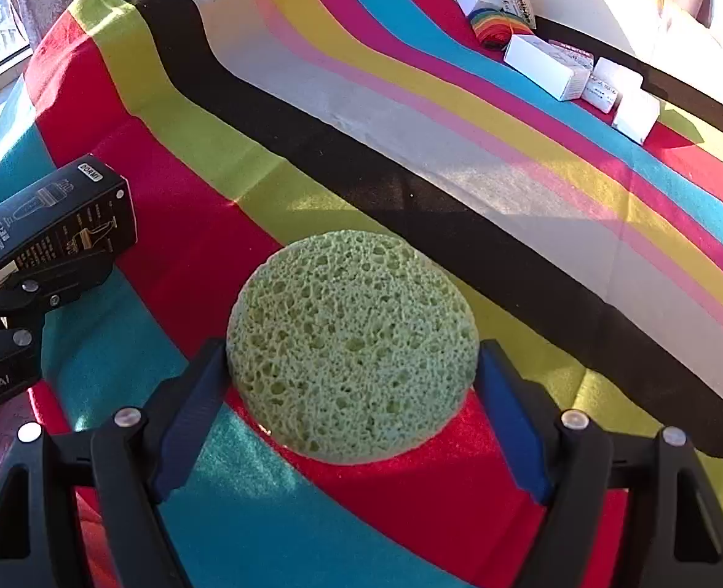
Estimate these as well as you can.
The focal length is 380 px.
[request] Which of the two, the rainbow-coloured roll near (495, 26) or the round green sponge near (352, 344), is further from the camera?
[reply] the rainbow-coloured roll
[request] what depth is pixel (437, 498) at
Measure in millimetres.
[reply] 122 mm
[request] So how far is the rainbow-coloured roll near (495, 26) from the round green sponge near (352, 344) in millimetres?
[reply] 386 mm
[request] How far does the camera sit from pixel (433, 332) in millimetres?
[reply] 111 mm
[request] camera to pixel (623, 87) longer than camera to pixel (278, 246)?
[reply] yes
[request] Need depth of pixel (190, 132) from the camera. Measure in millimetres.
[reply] 204 mm
